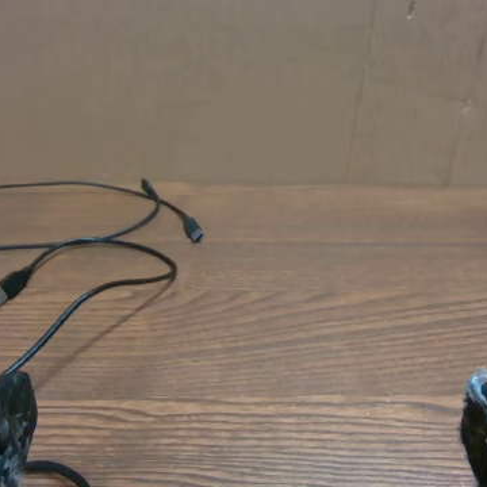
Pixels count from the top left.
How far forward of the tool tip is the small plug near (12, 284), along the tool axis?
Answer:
About 10.5 inches along the axis.
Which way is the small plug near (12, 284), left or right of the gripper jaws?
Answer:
That's left.
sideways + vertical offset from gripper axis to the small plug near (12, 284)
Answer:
You'd move 8.6 inches to the left and 5.3 inches down.
